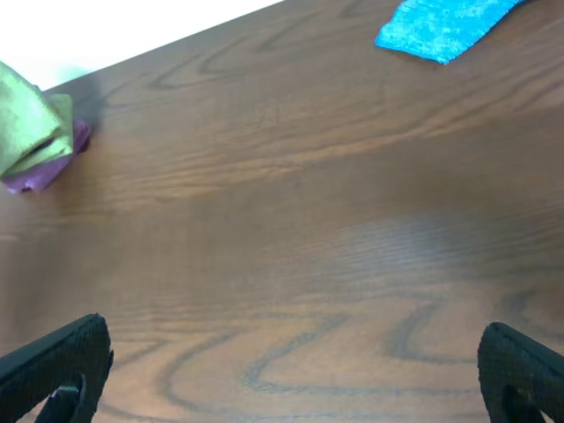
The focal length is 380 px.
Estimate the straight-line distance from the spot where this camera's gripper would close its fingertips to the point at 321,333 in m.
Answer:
0.274

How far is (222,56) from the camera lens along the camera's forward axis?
2.001ft

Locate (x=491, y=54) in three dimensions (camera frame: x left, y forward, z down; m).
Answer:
(-0.241, 0.427, -0.180)

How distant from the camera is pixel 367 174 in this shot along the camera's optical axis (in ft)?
1.359

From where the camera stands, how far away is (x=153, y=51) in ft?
2.282

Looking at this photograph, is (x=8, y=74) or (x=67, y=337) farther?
(x=8, y=74)

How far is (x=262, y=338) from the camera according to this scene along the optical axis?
372 millimetres

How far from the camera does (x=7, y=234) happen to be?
23.28 inches

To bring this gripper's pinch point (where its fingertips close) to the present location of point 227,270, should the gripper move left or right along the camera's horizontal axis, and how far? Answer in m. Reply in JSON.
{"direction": "left", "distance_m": 0.062}

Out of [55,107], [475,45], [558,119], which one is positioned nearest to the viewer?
[558,119]

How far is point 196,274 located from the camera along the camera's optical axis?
0.434 metres

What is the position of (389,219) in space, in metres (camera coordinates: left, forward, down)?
(-0.109, 0.382, 0.008)

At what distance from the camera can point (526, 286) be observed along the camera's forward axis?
12.23 inches

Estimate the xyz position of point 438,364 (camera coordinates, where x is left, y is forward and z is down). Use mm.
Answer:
(-129, 308, 126)

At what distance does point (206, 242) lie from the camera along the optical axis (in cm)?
45.0

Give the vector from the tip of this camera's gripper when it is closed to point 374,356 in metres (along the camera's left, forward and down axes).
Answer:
(-0.078, 0.234, 0.092)

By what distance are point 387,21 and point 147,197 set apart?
405 mm

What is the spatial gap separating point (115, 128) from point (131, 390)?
1.331 feet

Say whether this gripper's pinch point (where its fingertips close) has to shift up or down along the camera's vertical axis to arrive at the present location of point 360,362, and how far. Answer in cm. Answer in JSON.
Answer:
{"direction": "down", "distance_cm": 9.7}

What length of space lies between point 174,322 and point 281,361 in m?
0.132

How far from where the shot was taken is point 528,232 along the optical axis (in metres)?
0.329

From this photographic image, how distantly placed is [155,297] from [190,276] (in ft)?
0.159

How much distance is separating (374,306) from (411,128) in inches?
7.97

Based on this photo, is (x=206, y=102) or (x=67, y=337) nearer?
(x=67, y=337)

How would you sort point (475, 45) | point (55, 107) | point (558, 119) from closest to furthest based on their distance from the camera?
point (558, 119) → point (475, 45) → point (55, 107)

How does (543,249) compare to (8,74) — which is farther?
(8,74)

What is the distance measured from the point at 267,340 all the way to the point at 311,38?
42.4cm
